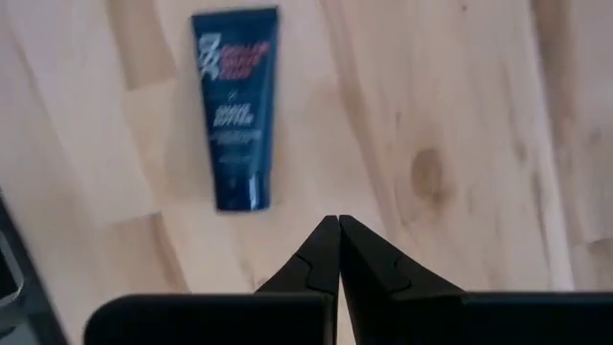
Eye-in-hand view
depth at point (395, 281) ... 2.4 inches
point (149, 183) distance from viewpoint ... 7.1 inches
depth at point (18, 50) ... 6.7 inches
point (224, 90) depth value ... 5.9 inches
